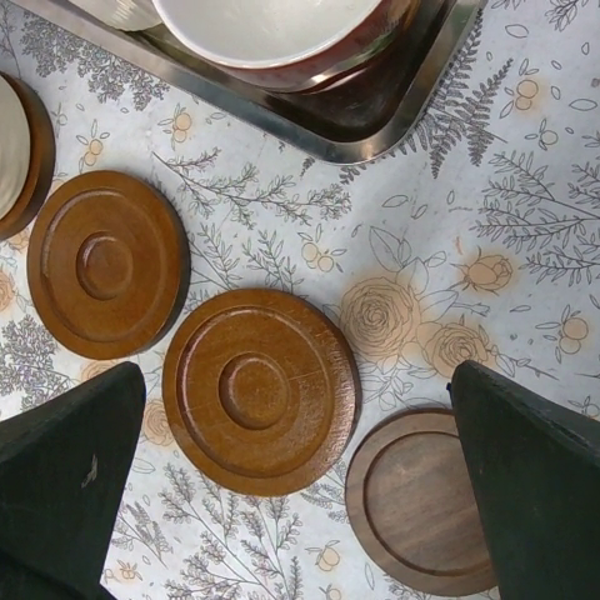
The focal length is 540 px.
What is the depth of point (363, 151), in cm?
26.1
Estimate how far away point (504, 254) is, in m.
0.247
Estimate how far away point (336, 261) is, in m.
0.274
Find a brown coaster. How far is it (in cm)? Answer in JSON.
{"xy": [260, 369], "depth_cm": 28.5}
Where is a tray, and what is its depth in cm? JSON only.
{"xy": [344, 124], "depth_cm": 26.8}
